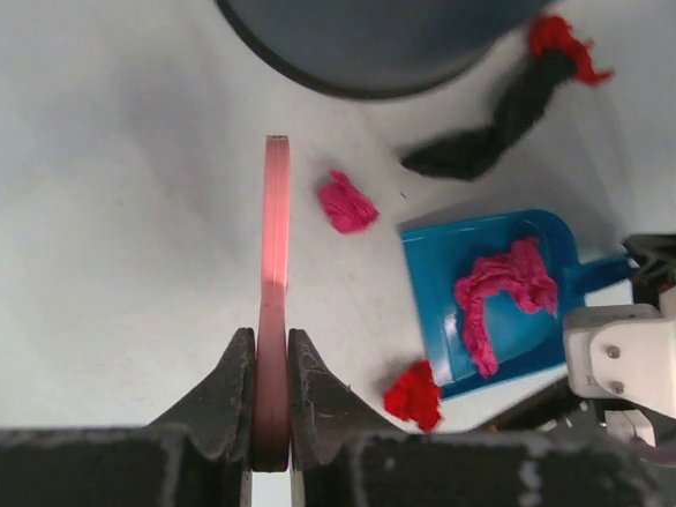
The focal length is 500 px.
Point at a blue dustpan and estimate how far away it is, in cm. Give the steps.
Pixel: (444, 247)
Opposite edges: (509, 214), (542, 370)
Size in pixels = √((542 - 509)² + (370 - 214)²) = 159 px
Physical size ≈ 11.9 cm
Distance from the camera = focal length · physical size / size in pixels = 500 · 11.9 / 159 = 37.4 cm
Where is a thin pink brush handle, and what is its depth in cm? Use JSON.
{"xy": [268, 375], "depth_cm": 10.8}
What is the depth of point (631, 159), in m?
0.363
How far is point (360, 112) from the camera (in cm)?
33.7
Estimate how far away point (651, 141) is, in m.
0.363
